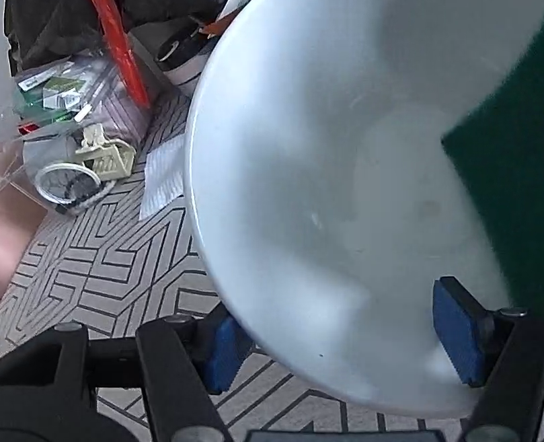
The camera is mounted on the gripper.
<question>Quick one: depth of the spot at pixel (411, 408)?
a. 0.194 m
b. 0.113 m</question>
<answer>b</answer>
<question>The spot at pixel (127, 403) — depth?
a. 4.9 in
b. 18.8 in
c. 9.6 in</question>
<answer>c</answer>
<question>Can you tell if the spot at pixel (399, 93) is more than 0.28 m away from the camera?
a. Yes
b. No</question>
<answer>b</answer>
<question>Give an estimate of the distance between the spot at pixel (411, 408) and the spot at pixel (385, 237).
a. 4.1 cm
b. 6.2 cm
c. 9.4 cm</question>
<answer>b</answer>
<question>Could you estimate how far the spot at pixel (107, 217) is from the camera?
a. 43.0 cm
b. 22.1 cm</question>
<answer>a</answer>
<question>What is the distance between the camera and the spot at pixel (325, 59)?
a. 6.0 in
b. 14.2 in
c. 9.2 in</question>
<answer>a</answer>
